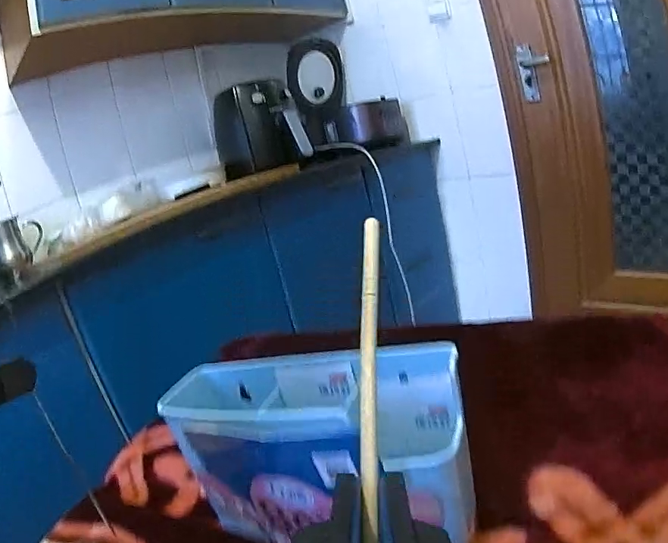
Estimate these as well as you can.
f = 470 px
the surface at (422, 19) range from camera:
138.4 cm.
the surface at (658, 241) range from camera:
113.5 cm.
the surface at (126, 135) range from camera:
126.0 cm.
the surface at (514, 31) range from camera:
119.4 cm.
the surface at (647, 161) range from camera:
108.8 cm.
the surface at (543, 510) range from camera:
25.3 cm.
